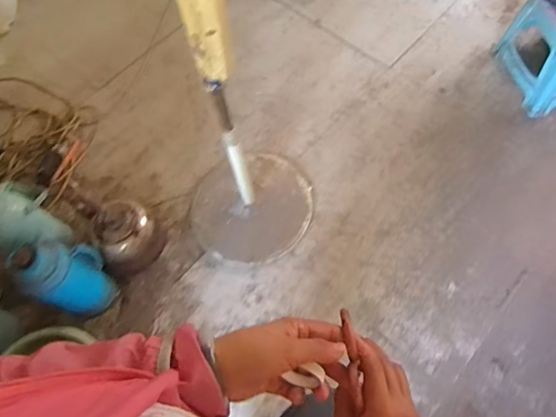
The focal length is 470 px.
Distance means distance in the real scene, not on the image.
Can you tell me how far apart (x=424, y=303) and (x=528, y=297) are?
311 millimetres

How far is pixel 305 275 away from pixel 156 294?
1.557 ft

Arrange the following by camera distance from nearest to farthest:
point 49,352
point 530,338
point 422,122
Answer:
1. point 49,352
2. point 530,338
3. point 422,122

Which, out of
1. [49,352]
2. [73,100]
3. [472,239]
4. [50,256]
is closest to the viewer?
[49,352]

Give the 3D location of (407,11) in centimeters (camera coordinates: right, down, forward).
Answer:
(54.5, -83.2, 188.5)

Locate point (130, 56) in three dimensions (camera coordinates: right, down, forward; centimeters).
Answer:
(-60.5, -63.1, 192.2)

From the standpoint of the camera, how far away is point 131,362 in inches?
15.37

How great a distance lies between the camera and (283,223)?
149.7cm

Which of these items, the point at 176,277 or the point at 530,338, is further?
the point at 176,277

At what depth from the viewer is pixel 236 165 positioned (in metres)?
1.298

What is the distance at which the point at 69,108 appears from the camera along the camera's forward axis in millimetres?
1829

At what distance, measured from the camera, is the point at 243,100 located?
1758mm

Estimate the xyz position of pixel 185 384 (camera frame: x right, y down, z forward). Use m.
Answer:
(-0.070, 0.133, 0.372)

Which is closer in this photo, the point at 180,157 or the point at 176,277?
the point at 176,277

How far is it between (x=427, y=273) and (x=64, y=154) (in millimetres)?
1307

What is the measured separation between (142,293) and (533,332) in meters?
1.184

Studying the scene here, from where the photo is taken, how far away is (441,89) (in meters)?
1.722

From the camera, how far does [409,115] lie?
1.677 m

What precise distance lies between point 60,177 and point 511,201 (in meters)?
1.557

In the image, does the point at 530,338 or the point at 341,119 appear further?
the point at 341,119

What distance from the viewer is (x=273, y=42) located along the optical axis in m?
1.903

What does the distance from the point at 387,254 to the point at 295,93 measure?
71.2 cm

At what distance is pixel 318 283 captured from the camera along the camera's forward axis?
57.26 inches
